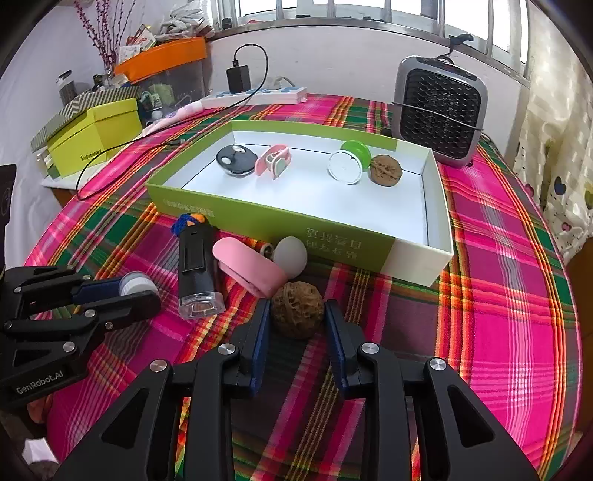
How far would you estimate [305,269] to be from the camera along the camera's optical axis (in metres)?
0.145

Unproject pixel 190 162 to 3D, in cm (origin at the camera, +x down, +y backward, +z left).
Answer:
(-9.1, -21.2, 11.1)

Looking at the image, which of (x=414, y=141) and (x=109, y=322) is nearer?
(x=109, y=322)

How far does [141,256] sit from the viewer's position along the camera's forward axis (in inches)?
6.37

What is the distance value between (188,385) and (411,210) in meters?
0.196

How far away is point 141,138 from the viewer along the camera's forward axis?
0.363 metres

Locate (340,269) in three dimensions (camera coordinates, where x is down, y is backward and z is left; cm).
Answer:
(1.4, -14.2, -2.9)

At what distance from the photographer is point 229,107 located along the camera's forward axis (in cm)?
40.3

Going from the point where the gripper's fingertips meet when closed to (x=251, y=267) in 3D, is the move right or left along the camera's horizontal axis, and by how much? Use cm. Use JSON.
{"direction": "left", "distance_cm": 2.5}

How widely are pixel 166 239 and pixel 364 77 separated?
57.5cm

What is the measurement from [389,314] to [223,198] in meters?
0.126

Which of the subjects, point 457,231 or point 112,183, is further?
point 112,183

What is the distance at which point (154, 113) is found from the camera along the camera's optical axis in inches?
18.09

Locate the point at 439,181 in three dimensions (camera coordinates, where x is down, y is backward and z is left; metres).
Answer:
(-0.055, -0.153, -0.117)

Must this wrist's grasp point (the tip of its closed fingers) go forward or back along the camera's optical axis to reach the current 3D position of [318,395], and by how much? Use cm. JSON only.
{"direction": "back", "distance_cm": 3.1}

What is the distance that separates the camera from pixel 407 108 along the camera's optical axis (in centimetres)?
20.8

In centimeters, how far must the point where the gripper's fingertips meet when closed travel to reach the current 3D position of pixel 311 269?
3.0

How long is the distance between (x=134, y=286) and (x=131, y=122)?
500 mm

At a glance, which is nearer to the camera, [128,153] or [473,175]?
[473,175]

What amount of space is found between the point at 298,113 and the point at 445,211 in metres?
0.316

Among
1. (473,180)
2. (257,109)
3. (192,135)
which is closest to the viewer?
(473,180)

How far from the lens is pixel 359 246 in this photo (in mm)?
127

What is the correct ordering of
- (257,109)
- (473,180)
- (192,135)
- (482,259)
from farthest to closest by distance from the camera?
(257,109)
(192,135)
(473,180)
(482,259)

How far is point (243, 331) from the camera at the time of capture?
0.093 metres

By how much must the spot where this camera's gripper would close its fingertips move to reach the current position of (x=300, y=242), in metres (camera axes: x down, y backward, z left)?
(-0.040, -0.009, -0.002)

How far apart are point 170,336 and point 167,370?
67mm

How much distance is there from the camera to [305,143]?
240 millimetres
